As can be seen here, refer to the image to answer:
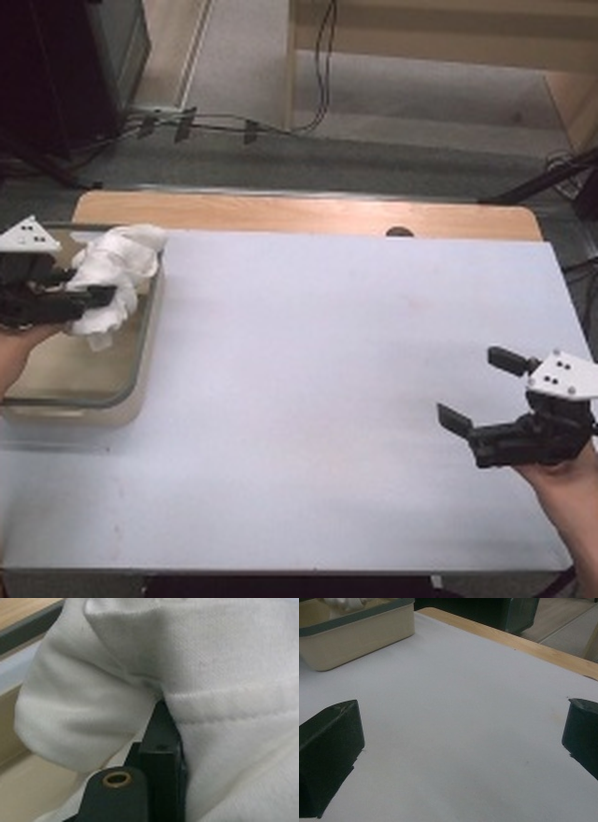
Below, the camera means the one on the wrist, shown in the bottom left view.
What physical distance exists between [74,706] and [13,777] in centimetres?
15.3

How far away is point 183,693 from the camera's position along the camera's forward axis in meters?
0.082

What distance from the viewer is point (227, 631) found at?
0.252 ft

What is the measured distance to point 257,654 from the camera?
0.248 feet

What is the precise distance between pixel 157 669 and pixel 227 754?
2.9 cm

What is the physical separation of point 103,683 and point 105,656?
1.5cm

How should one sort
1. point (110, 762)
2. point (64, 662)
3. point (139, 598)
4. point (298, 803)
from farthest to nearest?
point (110, 762), point (64, 662), point (139, 598), point (298, 803)

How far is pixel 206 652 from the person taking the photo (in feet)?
0.256

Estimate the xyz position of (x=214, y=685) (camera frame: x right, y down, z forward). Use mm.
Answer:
(14, -5, 77)

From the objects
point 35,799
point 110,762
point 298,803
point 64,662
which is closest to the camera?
point 298,803

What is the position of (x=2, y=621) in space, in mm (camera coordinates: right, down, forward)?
(-140, -86, 372)

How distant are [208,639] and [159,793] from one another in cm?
3.6

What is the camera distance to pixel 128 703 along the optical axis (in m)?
0.122

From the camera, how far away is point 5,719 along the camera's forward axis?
0.236 meters

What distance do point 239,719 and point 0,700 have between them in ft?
0.606

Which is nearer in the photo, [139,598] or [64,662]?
[139,598]

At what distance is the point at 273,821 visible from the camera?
0.064 metres

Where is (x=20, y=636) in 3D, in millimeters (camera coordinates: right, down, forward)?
(-69, -40, 206)

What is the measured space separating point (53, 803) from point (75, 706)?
13.8 cm

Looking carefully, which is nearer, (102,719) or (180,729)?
(180,729)

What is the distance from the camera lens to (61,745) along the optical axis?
0.452 ft

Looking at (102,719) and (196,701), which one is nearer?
(196,701)

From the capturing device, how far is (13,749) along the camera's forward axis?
257mm
